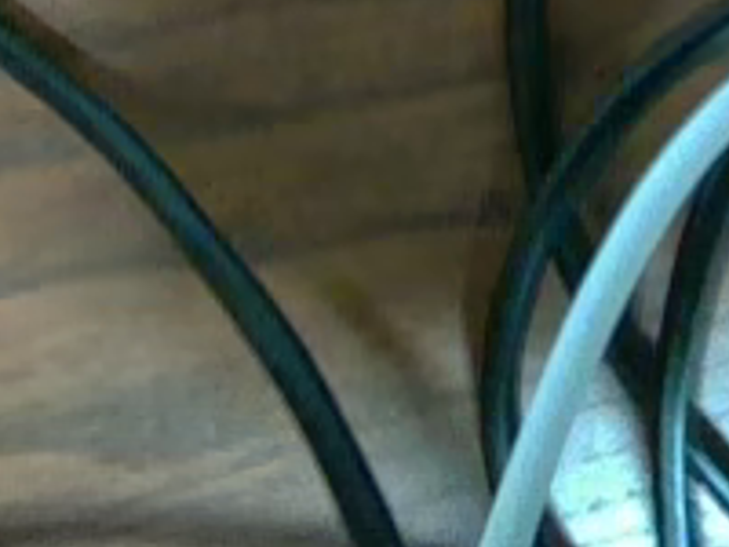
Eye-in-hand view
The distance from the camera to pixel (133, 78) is 134 millimetres.
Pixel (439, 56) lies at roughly 128 millimetres from the camera.
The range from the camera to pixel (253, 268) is 135 millimetres.
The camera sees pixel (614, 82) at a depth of 124 millimetres.
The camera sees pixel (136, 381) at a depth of 140 millimetres.
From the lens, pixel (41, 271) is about 140 millimetres away.
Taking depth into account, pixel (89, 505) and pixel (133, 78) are 51 millimetres apart.
